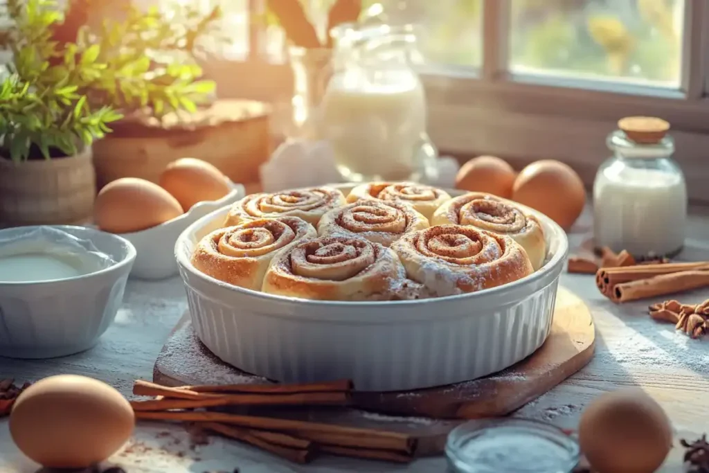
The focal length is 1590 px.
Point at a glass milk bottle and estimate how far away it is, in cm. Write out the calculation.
Position in the image: (375, 107)
Opposite edges: (374, 26), (377, 179)
Size in pixels = sqrt((377 - 374)^2 + (179 - 26)^2) = 153 px
Physical size ≈ 13.0 cm
Distance from the camera = focal length * physical size / size in pixels = 1590 * 13.0 / 153 = 135.1 cm
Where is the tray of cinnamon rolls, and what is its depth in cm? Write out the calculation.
Position in the image: (374, 284)
Opposite edges: (183, 282), (555, 284)
Size in pixels = sqrt((555 - 183)^2 + (284 - 282)^2) = 372 px
Physical size ≈ 23.4 cm
Distance from the camera = focal length * physical size / size in pixels = 1590 * 23.4 / 372 = 100.0 cm
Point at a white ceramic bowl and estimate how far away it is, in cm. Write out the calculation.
Position in the image: (374, 327)
Opposite edges: (195, 325), (550, 327)
Size in pixels = sqrt((550 - 195)^2 + (327 - 325)^2) = 355 px
Physical size ≈ 21.8 cm
Distance from the camera = focal length * physical size / size in pixels = 1590 * 21.8 / 355 = 97.6 cm
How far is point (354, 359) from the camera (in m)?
0.965
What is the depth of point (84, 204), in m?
1.307
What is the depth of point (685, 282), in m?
1.153
